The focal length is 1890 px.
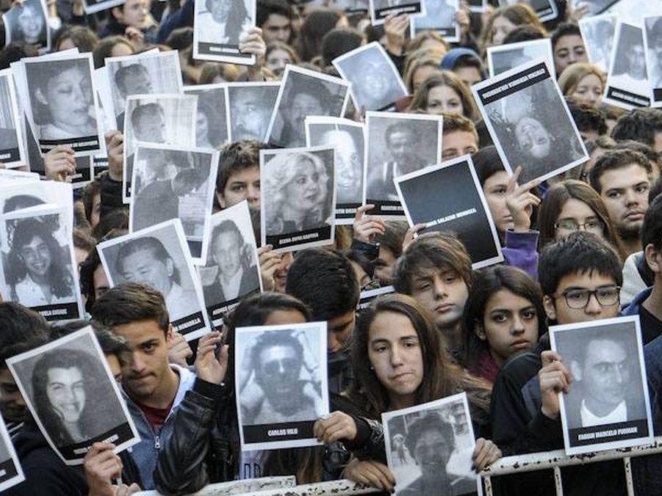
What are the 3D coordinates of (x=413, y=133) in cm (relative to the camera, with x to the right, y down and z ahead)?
(37, -52, 855)

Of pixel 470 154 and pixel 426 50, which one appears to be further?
pixel 426 50

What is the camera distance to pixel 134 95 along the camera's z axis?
9.81 meters

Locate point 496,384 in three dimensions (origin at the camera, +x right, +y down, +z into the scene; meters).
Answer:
(0.52, 0.43, 5.91)

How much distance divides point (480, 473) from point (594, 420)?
1.25 ft

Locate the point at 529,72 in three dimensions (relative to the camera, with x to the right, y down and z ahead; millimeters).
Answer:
(893, -792, 8481)

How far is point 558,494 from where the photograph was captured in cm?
549

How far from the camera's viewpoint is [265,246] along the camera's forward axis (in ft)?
25.3

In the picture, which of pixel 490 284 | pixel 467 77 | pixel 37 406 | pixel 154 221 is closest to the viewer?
pixel 37 406

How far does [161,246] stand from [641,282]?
1.83 m

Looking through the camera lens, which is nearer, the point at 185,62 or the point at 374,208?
the point at 374,208

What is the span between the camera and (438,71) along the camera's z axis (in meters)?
10.6

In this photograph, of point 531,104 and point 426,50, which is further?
point 426,50

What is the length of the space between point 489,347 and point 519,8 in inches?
245

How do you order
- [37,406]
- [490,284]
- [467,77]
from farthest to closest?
1. [467,77]
2. [490,284]
3. [37,406]

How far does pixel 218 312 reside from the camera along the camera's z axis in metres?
7.26

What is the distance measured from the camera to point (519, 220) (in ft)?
26.3

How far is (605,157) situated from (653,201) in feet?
3.73

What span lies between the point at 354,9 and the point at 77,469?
9270mm

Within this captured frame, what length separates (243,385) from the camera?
545 cm

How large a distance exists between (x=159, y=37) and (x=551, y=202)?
7.05 meters

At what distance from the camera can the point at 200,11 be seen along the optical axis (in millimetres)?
11069

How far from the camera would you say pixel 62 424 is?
5.39 m
